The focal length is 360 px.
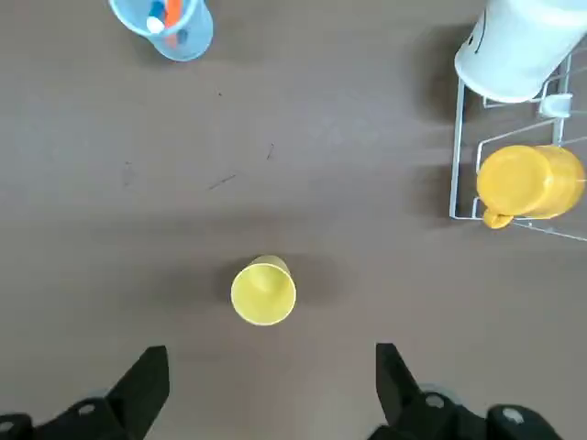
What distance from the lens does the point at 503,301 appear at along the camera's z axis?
1.645ft

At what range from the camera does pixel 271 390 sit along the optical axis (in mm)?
526

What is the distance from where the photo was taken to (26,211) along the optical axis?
48.7 cm

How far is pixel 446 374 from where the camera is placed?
520 mm

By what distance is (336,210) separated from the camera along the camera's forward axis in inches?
19.06

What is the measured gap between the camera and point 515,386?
52.1cm

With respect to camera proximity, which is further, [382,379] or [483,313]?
[483,313]

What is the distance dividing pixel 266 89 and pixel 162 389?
0.402 meters

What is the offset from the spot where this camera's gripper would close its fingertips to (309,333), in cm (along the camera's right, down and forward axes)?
(3.0, 10.7, 35.6)

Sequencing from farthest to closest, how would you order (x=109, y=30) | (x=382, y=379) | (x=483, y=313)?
1. (x=483, y=313)
2. (x=109, y=30)
3. (x=382, y=379)

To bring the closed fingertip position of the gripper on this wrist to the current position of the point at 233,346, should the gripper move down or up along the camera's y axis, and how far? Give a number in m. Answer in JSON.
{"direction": "down", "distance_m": 0.127}

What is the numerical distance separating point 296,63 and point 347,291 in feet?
1.028

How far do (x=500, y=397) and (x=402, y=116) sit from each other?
1.432ft

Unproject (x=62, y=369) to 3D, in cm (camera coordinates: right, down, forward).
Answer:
(-34.4, 22.0, 52.3)

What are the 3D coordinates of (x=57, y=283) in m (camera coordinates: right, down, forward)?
(-0.339, 0.089, 0.503)

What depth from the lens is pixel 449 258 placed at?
493mm

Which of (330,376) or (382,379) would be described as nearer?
(382,379)

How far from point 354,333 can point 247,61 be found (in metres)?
0.399

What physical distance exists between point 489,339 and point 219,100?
1.658 feet

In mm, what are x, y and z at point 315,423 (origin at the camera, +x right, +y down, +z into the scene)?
(31, 305, 534)

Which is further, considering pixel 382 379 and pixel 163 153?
pixel 163 153

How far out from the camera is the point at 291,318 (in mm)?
509

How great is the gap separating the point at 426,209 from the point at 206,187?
0.300m

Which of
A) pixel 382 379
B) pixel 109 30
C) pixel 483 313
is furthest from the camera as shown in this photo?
pixel 483 313

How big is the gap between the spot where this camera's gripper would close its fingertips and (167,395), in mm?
47

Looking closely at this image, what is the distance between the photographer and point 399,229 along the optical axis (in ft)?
1.599

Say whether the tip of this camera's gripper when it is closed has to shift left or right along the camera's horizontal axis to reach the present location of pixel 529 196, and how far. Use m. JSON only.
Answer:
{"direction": "right", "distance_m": 0.221}
